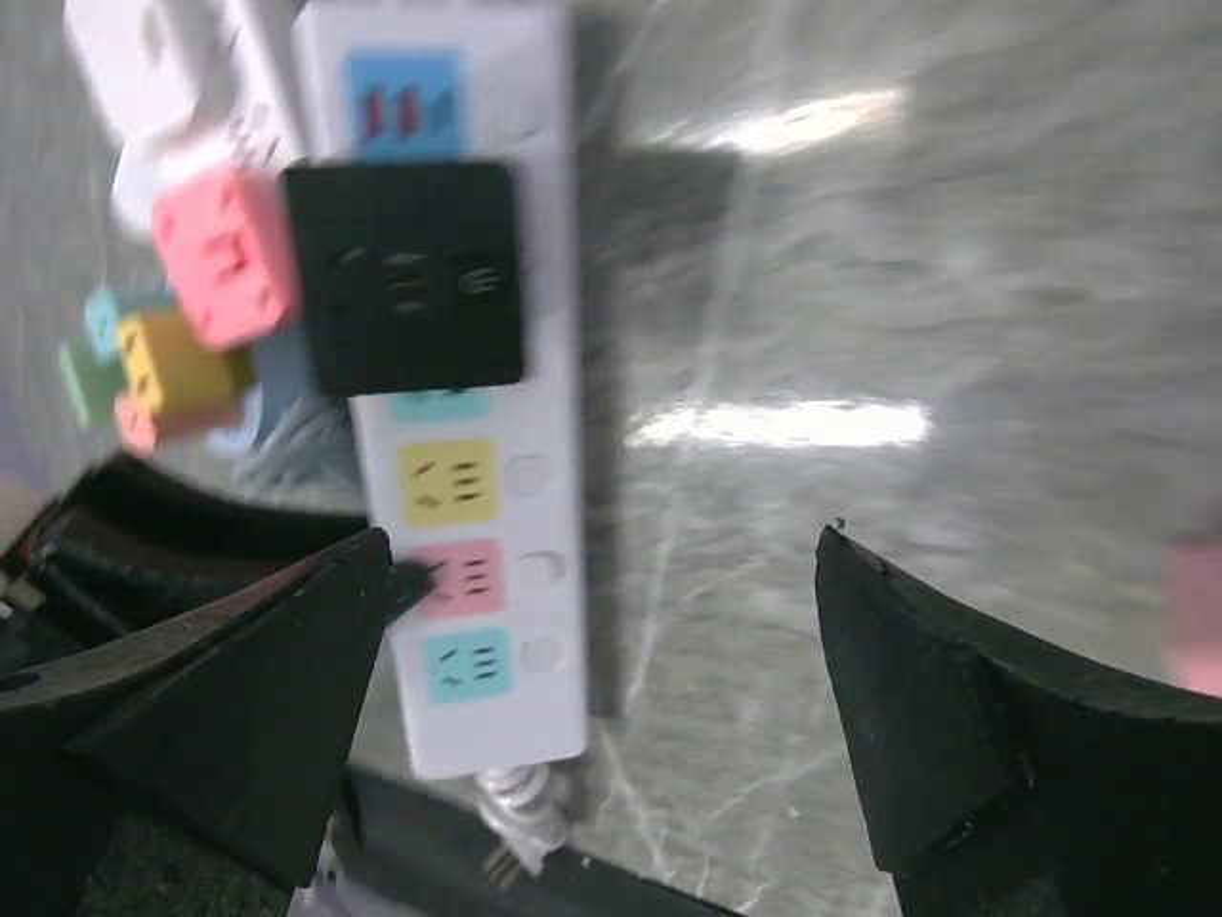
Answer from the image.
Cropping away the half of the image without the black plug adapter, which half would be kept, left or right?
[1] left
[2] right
[1] left
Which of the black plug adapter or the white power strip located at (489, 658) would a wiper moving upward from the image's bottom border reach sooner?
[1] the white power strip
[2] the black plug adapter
[1] the white power strip
